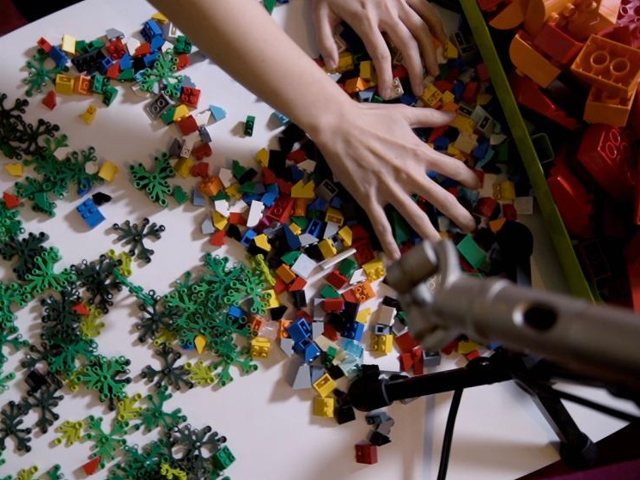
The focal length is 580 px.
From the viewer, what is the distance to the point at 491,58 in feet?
2.35

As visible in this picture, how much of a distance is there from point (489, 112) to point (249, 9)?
0.32 m

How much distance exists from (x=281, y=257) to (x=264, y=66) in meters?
0.22

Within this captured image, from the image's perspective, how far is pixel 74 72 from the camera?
0.71m

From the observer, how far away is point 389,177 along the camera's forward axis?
69 cm

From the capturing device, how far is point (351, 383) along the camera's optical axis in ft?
2.24

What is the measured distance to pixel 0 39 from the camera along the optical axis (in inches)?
27.8

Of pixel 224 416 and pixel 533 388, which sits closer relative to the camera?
pixel 533 388

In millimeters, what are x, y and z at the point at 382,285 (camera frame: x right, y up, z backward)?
(76, -56, -709)

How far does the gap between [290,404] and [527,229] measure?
0.36m

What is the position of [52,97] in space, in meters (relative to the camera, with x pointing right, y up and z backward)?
(-0.32, 0.17, -0.70)

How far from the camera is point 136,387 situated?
0.67 metres

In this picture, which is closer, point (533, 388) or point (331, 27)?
point (533, 388)

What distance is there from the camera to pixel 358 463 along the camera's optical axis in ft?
2.20

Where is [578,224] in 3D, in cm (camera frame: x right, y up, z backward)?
(31, 2, -70)

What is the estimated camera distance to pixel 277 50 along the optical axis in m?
0.65

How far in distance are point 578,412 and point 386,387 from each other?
0.25m

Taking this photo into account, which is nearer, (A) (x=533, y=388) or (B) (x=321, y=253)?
(A) (x=533, y=388)

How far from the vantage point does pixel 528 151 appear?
27.7 inches

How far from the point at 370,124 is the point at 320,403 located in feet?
1.10

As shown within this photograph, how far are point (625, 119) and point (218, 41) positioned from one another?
46 cm
